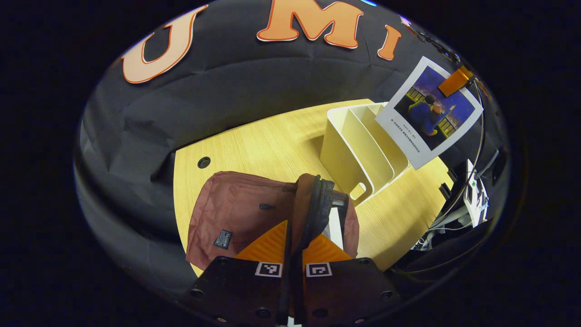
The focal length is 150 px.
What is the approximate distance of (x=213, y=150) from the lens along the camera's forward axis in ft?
1.668

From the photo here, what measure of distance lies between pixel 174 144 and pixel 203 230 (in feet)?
1.481

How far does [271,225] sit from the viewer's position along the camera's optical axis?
0.280 meters

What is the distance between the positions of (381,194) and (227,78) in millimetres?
639

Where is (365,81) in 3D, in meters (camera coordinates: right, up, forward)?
(0.382, 0.484, 0.554)

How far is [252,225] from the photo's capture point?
0.900ft

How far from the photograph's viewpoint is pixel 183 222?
33.4cm

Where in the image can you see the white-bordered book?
[428,111]

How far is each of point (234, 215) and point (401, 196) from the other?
0.535 m

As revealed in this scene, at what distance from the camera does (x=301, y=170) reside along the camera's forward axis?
458 mm

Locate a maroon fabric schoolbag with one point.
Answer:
(236,213)

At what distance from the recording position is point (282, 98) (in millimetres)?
515

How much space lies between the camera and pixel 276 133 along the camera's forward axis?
0.559 m

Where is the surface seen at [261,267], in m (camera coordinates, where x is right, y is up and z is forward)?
(-0.017, -0.066, 0.063)

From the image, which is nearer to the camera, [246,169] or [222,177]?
[222,177]

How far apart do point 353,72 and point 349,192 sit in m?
0.563

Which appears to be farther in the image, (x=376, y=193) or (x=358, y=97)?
(x=358, y=97)

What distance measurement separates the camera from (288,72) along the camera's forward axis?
1.291 ft

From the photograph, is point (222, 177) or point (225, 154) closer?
point (222, 177)
